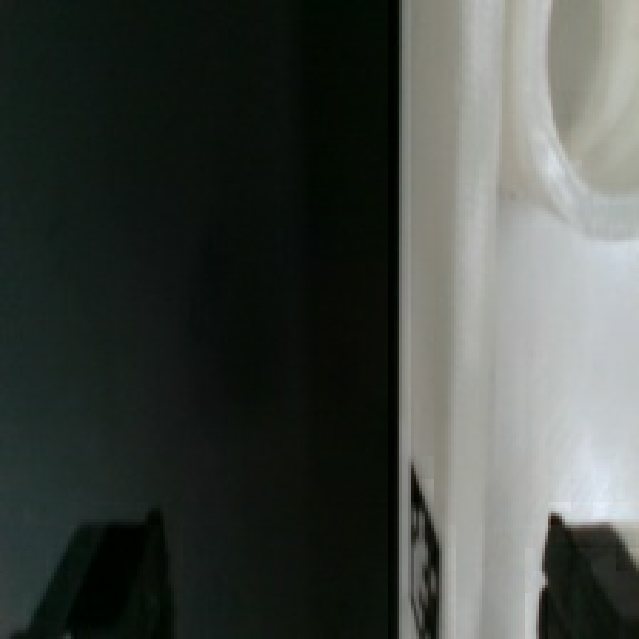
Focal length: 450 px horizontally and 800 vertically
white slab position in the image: (514,343)
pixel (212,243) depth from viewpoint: 96 millimeters.
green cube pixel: Not in this picture.
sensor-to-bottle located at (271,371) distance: Not in this picture.
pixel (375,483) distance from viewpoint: 107 millimeters.
